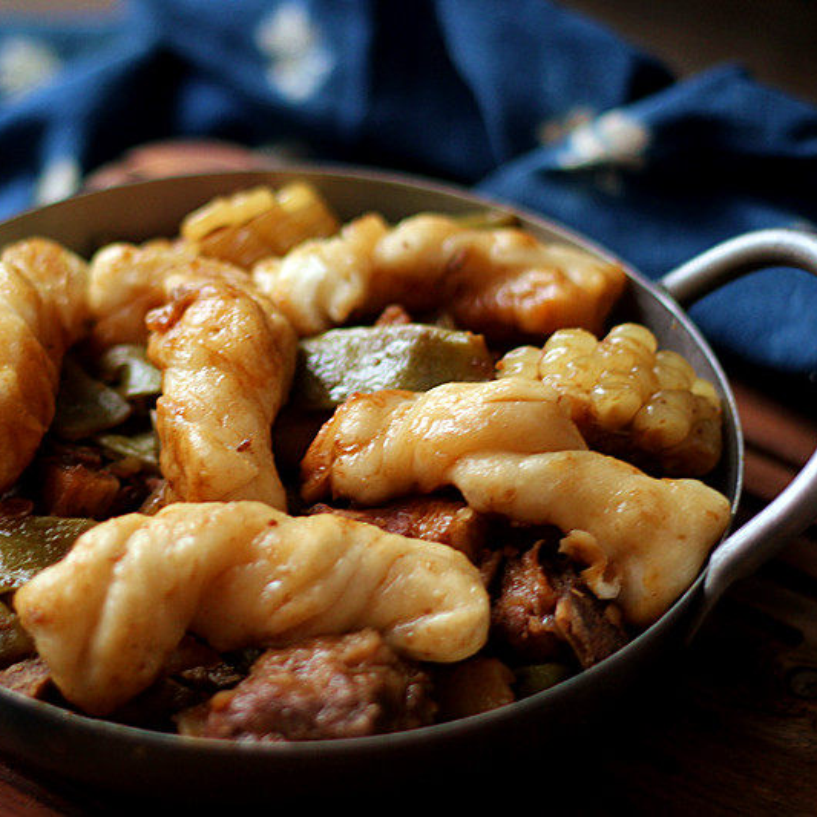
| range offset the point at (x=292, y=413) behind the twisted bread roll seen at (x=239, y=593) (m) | 0.059 |
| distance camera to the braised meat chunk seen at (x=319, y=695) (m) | 0.345 |
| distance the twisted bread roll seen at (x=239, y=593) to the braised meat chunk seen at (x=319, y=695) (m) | 0.027 |
